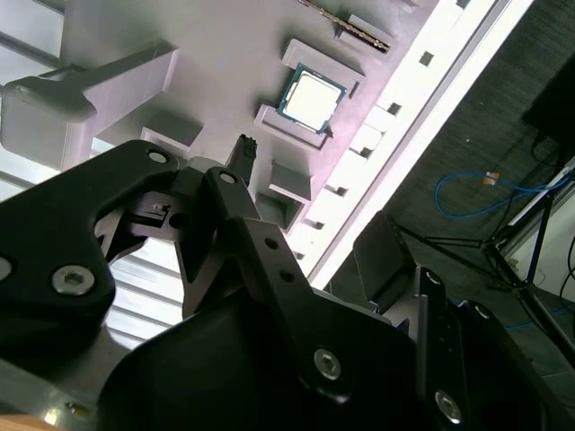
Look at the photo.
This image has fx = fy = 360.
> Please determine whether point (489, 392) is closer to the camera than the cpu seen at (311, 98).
Yes.
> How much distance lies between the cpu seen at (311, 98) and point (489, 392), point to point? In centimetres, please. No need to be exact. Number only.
20
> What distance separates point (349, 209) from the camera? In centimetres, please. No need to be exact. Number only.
32
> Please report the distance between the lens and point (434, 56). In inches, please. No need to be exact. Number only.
10
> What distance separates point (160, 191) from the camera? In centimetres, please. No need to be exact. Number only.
10
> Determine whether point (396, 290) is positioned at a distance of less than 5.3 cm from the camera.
No.
